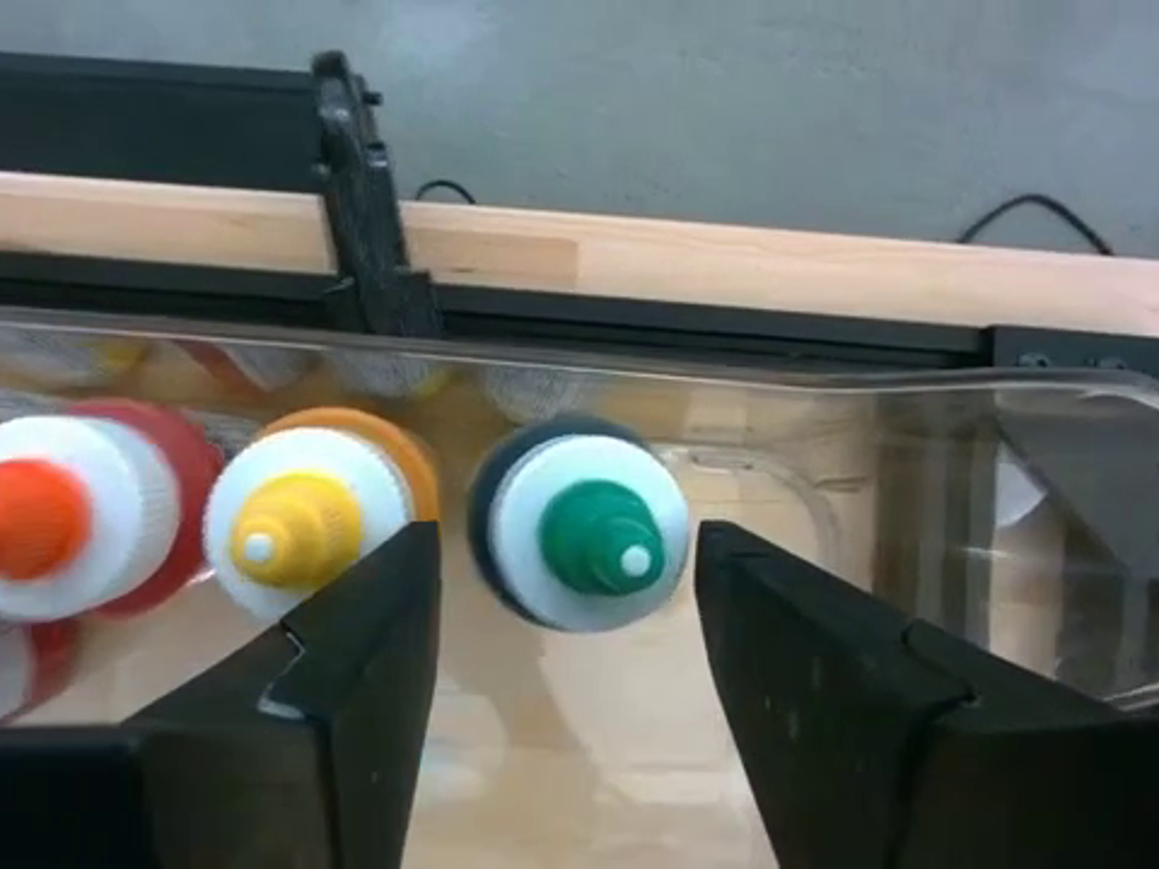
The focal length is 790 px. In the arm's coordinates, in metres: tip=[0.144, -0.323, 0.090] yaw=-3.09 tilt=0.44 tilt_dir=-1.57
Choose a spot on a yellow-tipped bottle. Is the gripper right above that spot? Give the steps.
Yellow-tipped bottle: pixel (305, 505)
Spot straight below the gripper: (584, 565)
Offset right in the image: about -0.036 m
Offset up in the image: about 0.009 m
Image right, in the arm's axes = (cos(yaw), sin(yaw)) = (cos(-3.09), sin(-3.09)) = (-0.999, -0.052)
Image up, in the arm's axes = (-sin(yaw), cos(yaw)) = (0.052, -0.999)
Move = offset right * image right + offset up * image up = -0.036 * (-0.999, -0.052) + 0.009 * (0.052, -0.999) = (0.036, -0.007) m
New position = tip + move = (0.144, -0.323) + (0.036, -0.007) = (0.180, -0.330) m
Length of the move = sqrt(0.036^2 + (-0.007)^2) = 0.037 m
Lined up (within 0.02 m)? 0.037 >= 0.02, so no
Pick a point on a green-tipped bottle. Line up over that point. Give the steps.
Green-tipped bottle: pixel (578, 537)
Spot straight below the gripper: (584, 565)
Offset right in the image: about -0.003 m
Offset up in the image: about 0.004 m
Image right, in the arm's axes = (cos(yaw), sin(yaw)) = (cos(-3.09), sin(-3.09)) = (-0.999, -0.052)
Image up, in the arm's axes = (-sin(yaw), cos(yaw)) = (0.052, -0.999)
Move = offset right * image right + offset up * image up = -0.003 * (-0.999, -0.052) + 0.004 * (0.052, -0.999) = (0.003, -0.004) m
New position = tip + move = (0.144, -0.323) + (0.003, -0.004) = (0.147, -0.327) m
Length of the move = sqrt(0.003^2 + (-0.004)^2) = 0.005 m
Lined up already (within 0.02 m)? 0.005 < 0.02, so yes
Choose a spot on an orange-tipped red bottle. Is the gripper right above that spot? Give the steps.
Orange-tipped red bottle: pixel (56, 512)
Spot straight below the gripper: (584, 565)
Offset right in the image: about -0.067 m
Offset up in the image: about 0.007 m
Image right, in the arm's axes = (cos(yaw), sin(yaw)) = (cos(-3.09), sin(-3.09)) = (-0.999, -0.052)
Image up, in the arm's axes = (-sin(yaw), cos(yaw)) = (0.052, -0.999)
Move = offset right * image right + offset up * image up = -0.067 * (-0.999, -0.052) + 0.007 * (0.052, -0.999) = (0.067, -0.004) m
New position = tip + move = (0.144, -0.323) + (0.067, -0.004) = (0.211, -0.327) m
Length of the move = sqrt(0.067^2 + (-0.004)^2) = 0.067 m
Lined up (within 0.02 m)? 0.067 >= 0.02, so no
